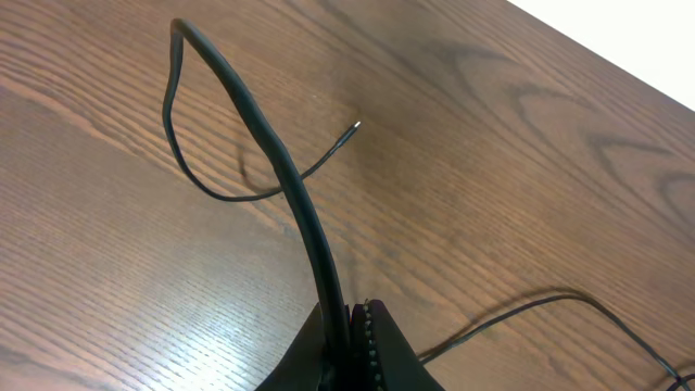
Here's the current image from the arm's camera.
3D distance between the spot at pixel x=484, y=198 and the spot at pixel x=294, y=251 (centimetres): 20.4
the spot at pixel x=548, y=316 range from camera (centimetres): 36.4
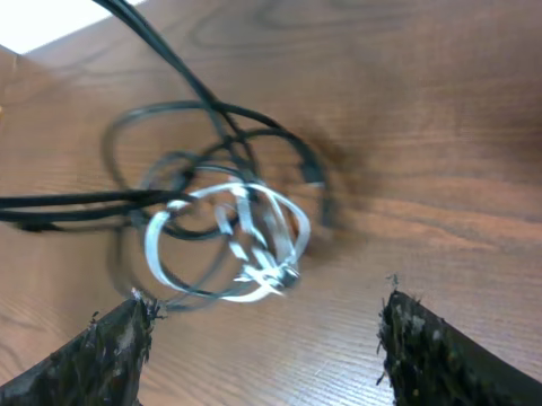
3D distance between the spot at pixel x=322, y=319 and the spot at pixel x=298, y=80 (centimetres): 23.3
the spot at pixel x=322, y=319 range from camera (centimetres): 30.4
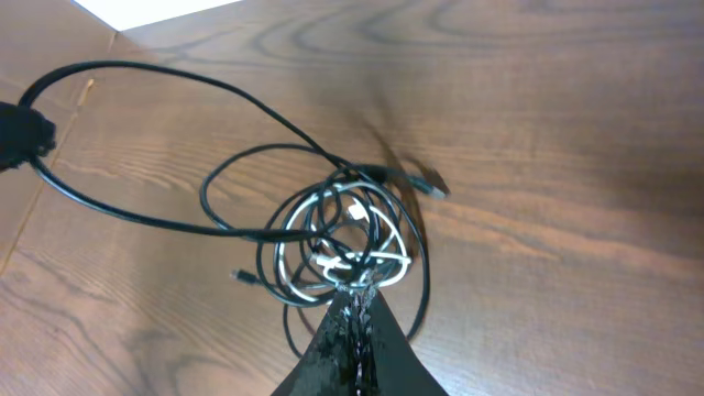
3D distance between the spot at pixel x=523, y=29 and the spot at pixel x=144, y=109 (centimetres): 63.2
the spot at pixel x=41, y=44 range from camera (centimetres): 74.4
